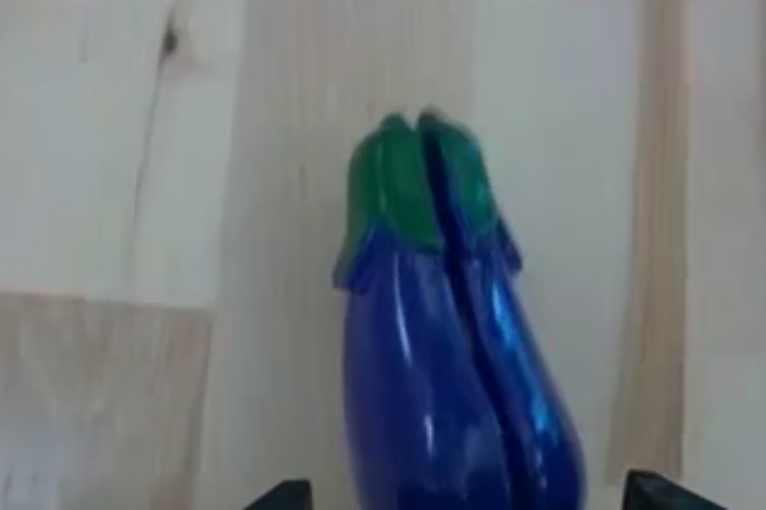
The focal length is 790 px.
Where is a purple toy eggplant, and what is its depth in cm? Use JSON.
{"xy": [467, 455], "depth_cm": 10.7}
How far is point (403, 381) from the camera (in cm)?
11.2
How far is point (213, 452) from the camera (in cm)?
13.6
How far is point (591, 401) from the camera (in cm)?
14.5
